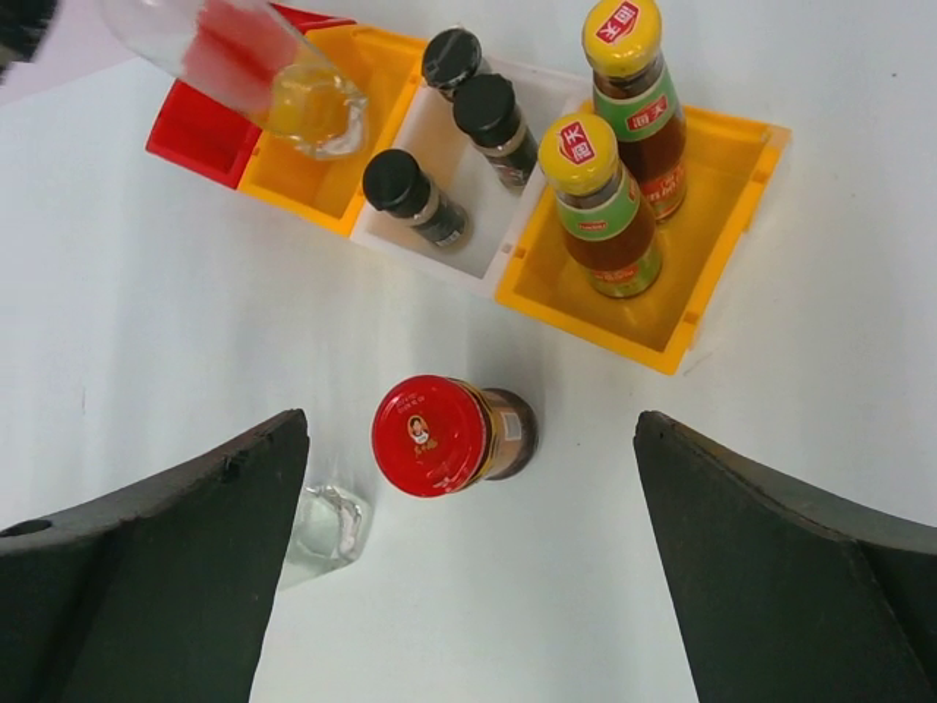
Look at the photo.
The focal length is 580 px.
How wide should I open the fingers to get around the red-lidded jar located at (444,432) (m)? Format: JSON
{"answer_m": 0.058}
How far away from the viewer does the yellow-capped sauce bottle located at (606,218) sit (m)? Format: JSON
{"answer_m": 0.276}
